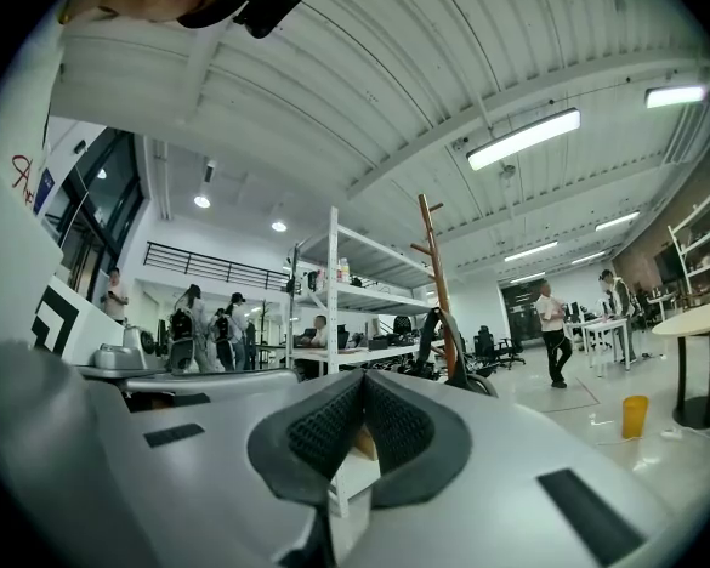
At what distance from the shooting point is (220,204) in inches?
115.00

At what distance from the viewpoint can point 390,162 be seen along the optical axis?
1.642m

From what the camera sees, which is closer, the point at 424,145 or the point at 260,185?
the point at 424,145

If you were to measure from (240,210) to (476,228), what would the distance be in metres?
4.369

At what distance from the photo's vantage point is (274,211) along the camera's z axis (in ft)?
10.701

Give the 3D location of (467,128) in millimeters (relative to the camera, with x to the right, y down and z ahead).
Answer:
(938, -1308, 1083)

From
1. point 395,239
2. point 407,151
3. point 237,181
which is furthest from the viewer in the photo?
point 395,239

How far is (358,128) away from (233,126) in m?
1.173

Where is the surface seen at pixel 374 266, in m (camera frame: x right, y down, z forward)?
(0.200, -0.181, 1.870)

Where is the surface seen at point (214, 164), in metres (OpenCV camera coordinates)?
(-2.163, -1.788, 2.088)

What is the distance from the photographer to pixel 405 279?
7.806 ft

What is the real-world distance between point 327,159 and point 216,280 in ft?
14.117

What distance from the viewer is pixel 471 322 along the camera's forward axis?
188.06 inches

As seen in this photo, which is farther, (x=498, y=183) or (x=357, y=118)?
(x=498, y=183)

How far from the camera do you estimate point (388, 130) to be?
1.378 meters

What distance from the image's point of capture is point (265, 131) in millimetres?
1305

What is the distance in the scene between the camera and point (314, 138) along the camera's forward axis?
145.0 cm

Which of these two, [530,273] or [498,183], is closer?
[498,183]

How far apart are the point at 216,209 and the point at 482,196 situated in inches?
185.06

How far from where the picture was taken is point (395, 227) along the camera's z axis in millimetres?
2973

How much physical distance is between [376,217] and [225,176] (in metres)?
2.553

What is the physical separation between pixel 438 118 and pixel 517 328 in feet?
18.798

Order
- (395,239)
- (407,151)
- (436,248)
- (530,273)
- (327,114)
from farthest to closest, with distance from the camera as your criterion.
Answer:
(530,273), (395,239), (407,151), (327,114), (436,248)
